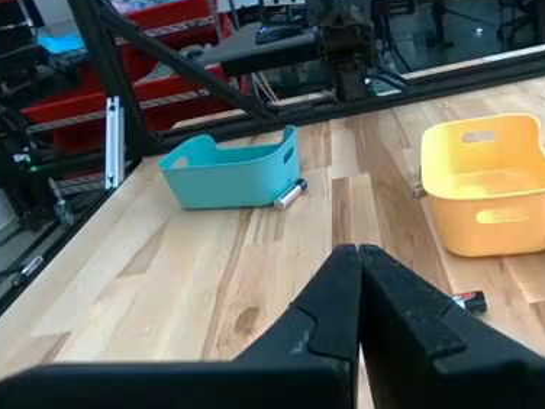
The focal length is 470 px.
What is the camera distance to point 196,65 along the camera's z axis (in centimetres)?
72.3

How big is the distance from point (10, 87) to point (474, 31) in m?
3.329

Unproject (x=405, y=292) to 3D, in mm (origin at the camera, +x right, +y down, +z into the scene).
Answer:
(22, 15, 77)

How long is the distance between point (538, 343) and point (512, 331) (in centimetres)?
1.7

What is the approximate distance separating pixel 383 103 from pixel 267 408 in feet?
2.373

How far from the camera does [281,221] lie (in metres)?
0.486

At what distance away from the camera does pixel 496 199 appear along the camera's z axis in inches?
12.14

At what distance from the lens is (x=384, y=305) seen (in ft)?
0.250

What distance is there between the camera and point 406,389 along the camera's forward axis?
2.64 inches

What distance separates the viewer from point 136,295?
1.437 feet

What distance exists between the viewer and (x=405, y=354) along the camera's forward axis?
0.067 meters

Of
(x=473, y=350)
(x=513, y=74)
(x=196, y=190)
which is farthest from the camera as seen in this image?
(x=513, y=74)

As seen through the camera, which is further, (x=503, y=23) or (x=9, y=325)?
(x=503, y=23)

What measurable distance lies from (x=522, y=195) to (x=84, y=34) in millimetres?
656

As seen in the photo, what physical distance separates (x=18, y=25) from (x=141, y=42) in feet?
7.600

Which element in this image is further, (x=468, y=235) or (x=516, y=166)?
(x=516, y=166)

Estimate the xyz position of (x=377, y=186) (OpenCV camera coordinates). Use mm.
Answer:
(114, -20, 498)

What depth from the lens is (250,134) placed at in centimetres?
76.1

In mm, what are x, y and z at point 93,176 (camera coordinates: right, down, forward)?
(-298, -48, 817)

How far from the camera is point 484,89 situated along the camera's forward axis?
26.78 inches

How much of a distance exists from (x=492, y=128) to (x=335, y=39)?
0.323 metres

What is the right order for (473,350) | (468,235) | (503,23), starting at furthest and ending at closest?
(503,23), (468,235), (473,350)
